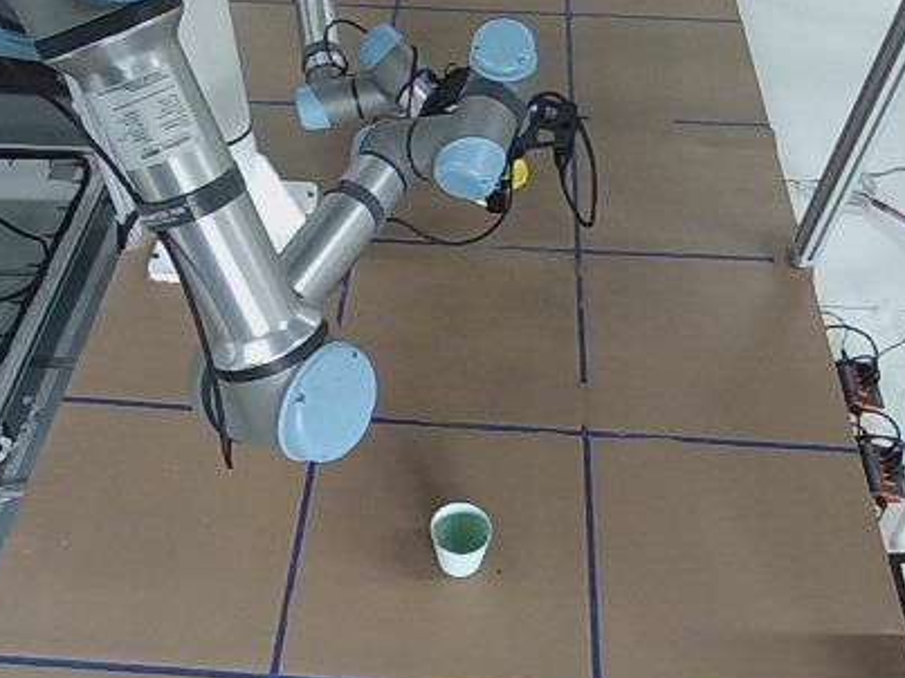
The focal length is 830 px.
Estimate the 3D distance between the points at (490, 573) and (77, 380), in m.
0.709
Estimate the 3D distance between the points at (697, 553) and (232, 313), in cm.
71.0
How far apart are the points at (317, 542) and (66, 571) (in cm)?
33.5
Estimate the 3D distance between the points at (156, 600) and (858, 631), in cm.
90.7
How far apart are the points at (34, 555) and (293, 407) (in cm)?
58.1
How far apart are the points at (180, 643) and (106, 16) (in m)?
0.729
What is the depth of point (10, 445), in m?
2.212
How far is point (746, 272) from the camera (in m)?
1.442
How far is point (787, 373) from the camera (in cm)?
130.6
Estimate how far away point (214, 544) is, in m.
1.125
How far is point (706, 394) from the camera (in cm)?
128.4
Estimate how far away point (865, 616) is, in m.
1.070
